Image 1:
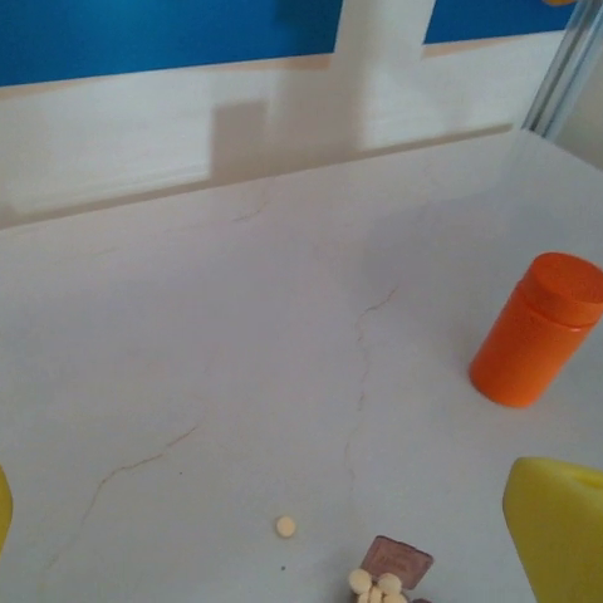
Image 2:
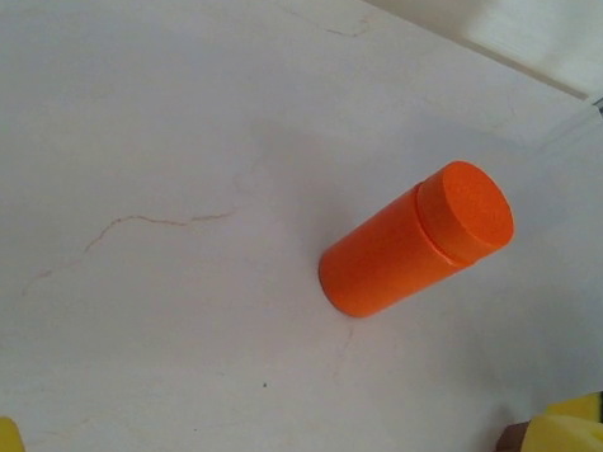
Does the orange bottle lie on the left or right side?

right

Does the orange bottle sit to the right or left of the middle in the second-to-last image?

right

